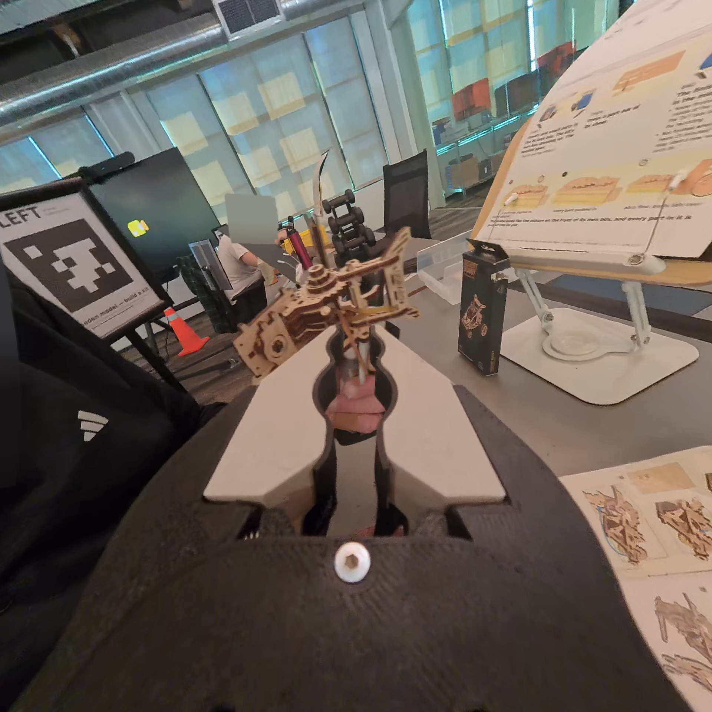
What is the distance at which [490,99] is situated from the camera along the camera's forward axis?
4446 millimetres

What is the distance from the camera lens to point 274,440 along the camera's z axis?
0.248 feet

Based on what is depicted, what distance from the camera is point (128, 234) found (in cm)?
315.7

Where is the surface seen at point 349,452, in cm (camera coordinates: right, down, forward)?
(-1.1, 15.0, 46.4)

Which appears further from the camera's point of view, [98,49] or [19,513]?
[98,49]

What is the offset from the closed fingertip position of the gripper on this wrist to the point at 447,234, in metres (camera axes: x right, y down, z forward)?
(1.133, -1.490, 3.537)

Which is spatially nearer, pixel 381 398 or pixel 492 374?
pixel 381 398

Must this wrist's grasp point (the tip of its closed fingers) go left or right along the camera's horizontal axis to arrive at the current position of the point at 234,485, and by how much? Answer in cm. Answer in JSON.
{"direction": "left", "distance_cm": 2.7}

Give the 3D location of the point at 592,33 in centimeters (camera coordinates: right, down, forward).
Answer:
(297.7, -406.6, 376.2)

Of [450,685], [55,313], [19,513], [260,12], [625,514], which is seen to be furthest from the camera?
[260,12]

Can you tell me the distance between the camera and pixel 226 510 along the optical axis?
61mm

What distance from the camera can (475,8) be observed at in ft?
13.529

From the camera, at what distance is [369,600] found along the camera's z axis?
1.78 inches

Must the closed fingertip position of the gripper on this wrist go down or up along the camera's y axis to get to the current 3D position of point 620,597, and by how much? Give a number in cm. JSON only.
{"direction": "down", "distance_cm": 5.5}

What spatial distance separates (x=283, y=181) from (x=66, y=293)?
15.820 feet

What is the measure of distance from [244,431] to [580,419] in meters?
0.428

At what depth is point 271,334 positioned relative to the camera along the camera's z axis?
0.161 meters

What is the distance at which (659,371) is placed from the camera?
381mm

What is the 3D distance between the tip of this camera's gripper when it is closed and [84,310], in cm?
77.1

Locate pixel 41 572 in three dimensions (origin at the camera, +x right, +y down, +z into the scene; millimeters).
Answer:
(-206, 142, 195)

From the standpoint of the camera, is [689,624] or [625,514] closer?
[689,624]

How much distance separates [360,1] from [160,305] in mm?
5124

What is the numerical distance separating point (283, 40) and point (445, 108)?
2450 millimetres

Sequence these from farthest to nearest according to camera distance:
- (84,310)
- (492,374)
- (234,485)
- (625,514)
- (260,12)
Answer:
(260,12) > (84,310) > (492,374) > (625,514) > (234,485)

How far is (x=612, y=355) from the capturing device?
16.85 inches

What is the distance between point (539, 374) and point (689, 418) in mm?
157

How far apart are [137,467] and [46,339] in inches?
5.62
